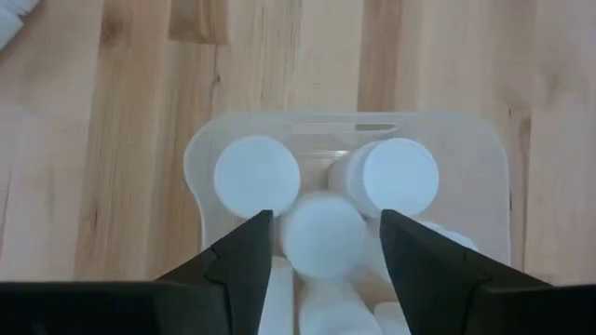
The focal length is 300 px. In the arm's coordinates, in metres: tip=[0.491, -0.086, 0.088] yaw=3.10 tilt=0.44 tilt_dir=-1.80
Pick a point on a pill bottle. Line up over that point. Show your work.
Pill bottle: pixel (324, 235)
Where the gripper would land: (319, 216)
Gap right in the picture ≈ 0.002 m
Gap up in the picture ≈ -0.008 m
Picture right, in the arm's axes = (cos(yaw), sin(yaw)) = (cos(3.10), sin(3.10)) = (-0.999, 0.042)
Picture up, in the arm's axes = (-sin(yaw), cos(yaw)) = (-0.042, -0.999)
Move = gap right × picture right + gap up × picture up = 0.002 × (-0.999, 0.042) + (-0.008) × (-0.042, -0.999) = (-0.002, 0.008) m
Goal = tip + move = (0.491, -0.086) + (-0.002, 0.008) = (0.489, -0.078) m
Distance to move = √((-0.002)² + 0.008²) = 0.008 m
Lined up before the move (within 0.02 m)? 0.008 < 0.02, so yes
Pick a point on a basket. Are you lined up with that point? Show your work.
Basket: pixel (484, 148)
Where the gripper would land: (319, 216)
Gap right in the picture ≈ 0.131 m
Gap up in the picture ≈ 0.041 m
Picture right, in the arm's axes = (cos(yaw), sin(yaw)) = (cos(3.10), sin(3.10)) = (-0.999, 0.042)
Picture up, in the arm's axes = (-sin(yaw), cos(yaw)) = (-0.042, -0.999)
Move = gap right × picture right + gap up × picture up = 0.131 × (-0.999, 0.042) + 0.041 × (-0.042, -0.999) = (-0.133, -0.035) m
Goal = tip + move = (0.491, -0.086) + (-0.133, -0.035) = (0.358, -0.121) m
Distance to move = √((-0.133)² + (-0.035)²) = 0.138 m
Lined up (within 0.02 m)? 0.138 ≥ 0.02, so no
